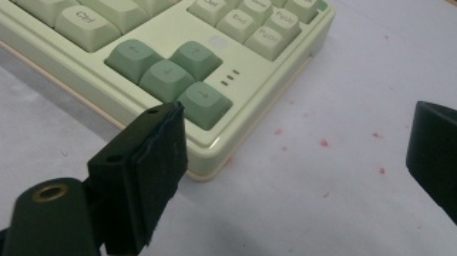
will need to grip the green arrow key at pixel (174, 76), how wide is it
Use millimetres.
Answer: around 17 mm
